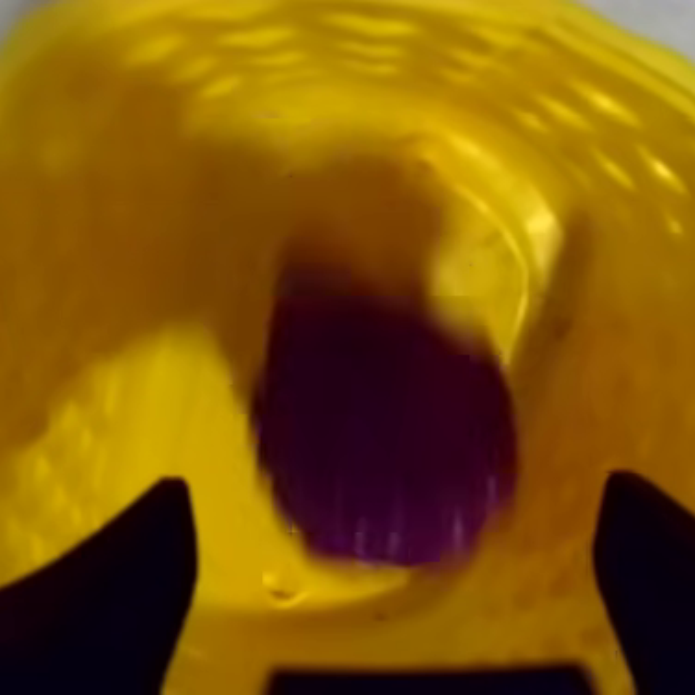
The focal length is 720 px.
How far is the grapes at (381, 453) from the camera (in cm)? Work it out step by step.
Real span ~ 7.8 cm
Opposite edges: (370, 561), (398, 306)
Span in the image = sqrt((398 - 370)**2 + (561 - 306)**2) = 257 px
Distance = focal length * real span / span in the image = 720 * 7.8 / 257 = 21.9 cm
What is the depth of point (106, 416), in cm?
22.1
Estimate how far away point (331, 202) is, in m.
0.221
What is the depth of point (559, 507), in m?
0.223
